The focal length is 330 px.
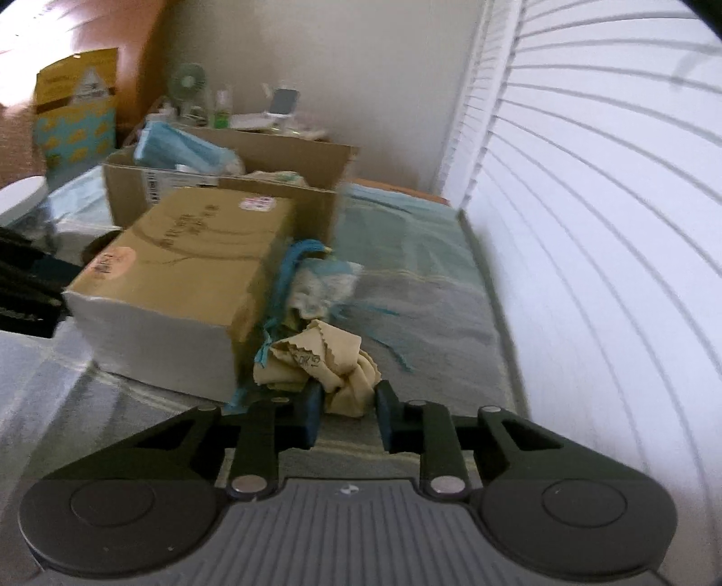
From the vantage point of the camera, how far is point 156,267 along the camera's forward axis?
14.2cm

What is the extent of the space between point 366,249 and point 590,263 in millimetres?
183

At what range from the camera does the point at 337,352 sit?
0.134m

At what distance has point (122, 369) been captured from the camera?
0.151 meters

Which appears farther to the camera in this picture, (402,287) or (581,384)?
(402,287)

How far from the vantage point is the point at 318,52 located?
0.721 m

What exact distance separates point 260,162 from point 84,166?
649 mm

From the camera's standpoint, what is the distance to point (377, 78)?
2.476ft

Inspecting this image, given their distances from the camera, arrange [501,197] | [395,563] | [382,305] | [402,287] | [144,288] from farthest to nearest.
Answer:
1. [501,197]
2. [402,287]
3. [382,305]
4. [144,288]
5. [395,563]

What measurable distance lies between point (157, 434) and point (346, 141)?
0.965 meters

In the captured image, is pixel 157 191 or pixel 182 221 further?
pixel 157 191

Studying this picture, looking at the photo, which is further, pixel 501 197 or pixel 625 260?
pixel 501 197

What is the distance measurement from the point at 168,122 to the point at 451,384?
92.9 cm

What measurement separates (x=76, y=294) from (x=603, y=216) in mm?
286

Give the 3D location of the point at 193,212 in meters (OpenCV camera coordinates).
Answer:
(-0.096, -0.060, 0.185)

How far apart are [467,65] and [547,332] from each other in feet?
2.727

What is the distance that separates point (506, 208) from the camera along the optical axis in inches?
12.10

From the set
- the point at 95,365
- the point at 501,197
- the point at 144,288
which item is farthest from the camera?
the point at 501,197

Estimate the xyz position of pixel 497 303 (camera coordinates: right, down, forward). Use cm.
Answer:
(13.7, -0.7, 29.0)

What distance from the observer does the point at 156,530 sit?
0.040 metres

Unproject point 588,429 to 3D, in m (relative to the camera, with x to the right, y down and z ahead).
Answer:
(0.124, 0.062, 0.135)

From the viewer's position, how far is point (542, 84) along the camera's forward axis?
0.756ft

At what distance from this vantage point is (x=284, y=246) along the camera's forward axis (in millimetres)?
213
